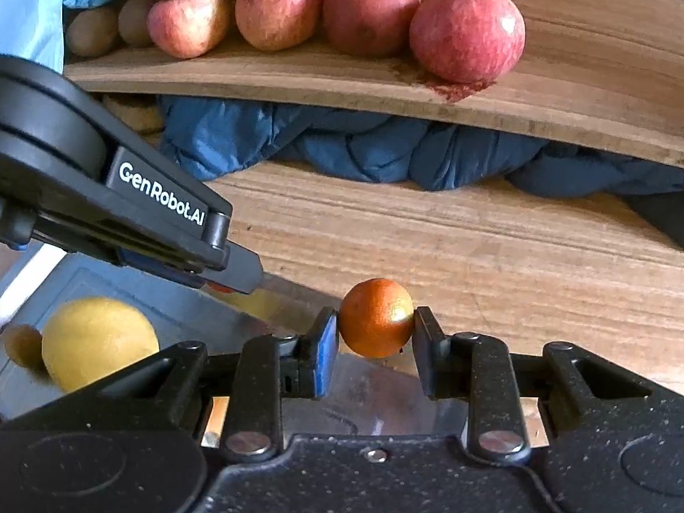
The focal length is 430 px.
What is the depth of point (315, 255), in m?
0.25
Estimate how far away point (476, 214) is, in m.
0.27
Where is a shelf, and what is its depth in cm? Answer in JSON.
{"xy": [630, 89], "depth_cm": 25.0}
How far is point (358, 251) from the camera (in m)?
0.25
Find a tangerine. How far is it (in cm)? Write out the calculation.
Pixel: (376, 316)
Edges: (376, 278), (376, 358)
Size in pixels = 358 - 278 = 80 px
Physical size ≈ 2.7 cm
Distance from the camera = focal length · physical size / size in pixels = 430 · 2.7 / 80 = 14.5 cm
